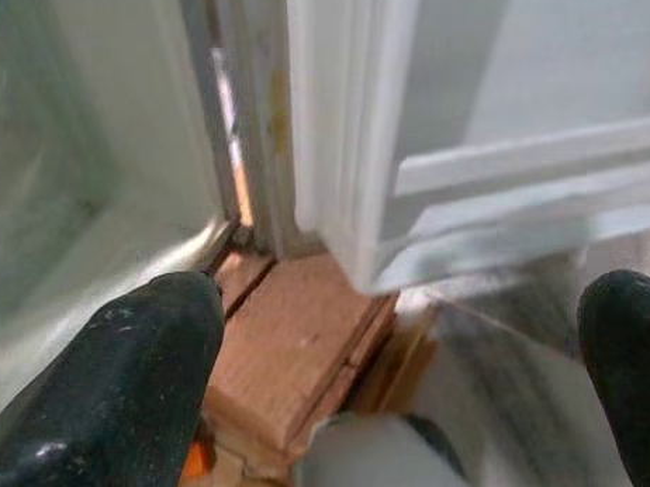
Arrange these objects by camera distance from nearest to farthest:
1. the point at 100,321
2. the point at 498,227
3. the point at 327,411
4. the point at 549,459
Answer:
the point at 100,321 → the point at 498,227 → the point at 327,411 → the point at 549,459

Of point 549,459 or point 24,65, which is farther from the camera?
point 549,459

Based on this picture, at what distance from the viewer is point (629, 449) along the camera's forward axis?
0.268 ft

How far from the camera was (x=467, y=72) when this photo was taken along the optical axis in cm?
36.8

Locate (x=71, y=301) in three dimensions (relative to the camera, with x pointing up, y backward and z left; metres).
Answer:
(-0.044, -0.435, 0.190)

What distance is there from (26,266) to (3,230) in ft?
0.134

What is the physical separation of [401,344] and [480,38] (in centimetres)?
37.0

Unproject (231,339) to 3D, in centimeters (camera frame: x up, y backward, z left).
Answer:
(-8.1, -48.0, 7.8)

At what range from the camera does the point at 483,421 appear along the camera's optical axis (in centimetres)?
65.5

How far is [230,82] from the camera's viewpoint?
348mm

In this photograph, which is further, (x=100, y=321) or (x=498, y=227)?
(x=498, y=227)

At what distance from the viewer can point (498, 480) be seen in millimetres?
618

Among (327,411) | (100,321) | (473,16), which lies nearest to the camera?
(100,321)

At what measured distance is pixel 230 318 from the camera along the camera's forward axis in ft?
1.622

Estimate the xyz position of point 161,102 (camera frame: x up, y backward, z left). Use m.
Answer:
(0.092, -0.384, 0.107)

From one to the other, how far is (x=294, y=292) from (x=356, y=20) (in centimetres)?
30.3

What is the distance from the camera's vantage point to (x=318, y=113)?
1.056 feet

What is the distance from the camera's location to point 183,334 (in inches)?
3.16

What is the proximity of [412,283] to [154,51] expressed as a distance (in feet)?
0.733

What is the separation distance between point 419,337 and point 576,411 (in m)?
0.224

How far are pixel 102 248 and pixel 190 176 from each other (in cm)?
9.4

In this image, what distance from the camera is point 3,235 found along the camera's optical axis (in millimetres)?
404
